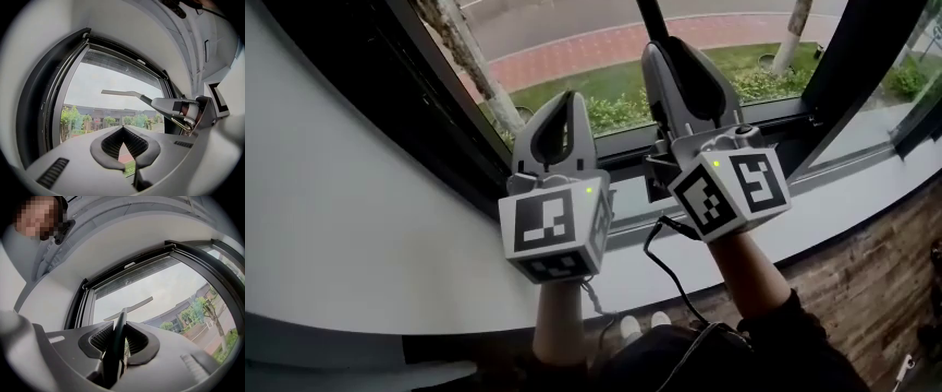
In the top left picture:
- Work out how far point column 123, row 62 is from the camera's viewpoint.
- 41.8 cm.
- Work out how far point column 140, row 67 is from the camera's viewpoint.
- 48.9 cm.
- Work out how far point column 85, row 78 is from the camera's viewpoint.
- 25.7 cm.
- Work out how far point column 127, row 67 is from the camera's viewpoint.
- 42.0 cm.
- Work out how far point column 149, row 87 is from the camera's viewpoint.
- 48.8 cm.
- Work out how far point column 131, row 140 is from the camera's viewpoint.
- 7.8 cm.
